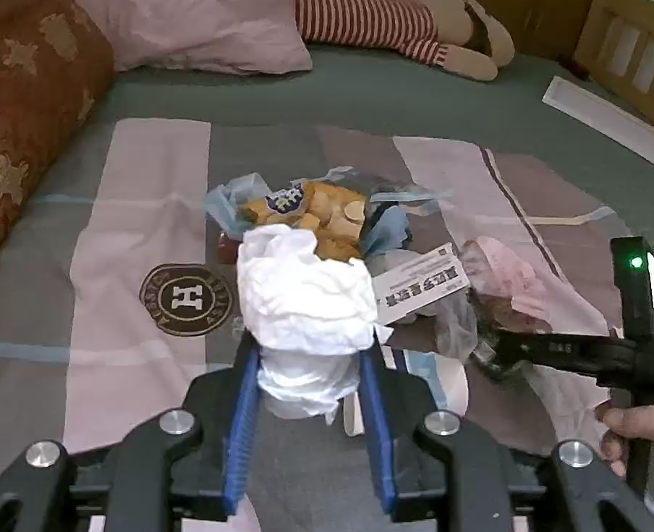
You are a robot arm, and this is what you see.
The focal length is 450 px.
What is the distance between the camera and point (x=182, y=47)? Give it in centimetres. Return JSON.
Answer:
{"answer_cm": 68.4}
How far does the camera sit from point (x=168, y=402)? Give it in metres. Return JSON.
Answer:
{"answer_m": 0.296}
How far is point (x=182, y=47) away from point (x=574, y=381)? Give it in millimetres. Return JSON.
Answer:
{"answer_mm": 763}
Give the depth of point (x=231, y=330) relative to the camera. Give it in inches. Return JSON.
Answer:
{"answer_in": 14.1}
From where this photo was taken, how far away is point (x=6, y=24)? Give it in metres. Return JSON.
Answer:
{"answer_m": 0.341}
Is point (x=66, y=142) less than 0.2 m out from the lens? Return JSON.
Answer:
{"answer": false}
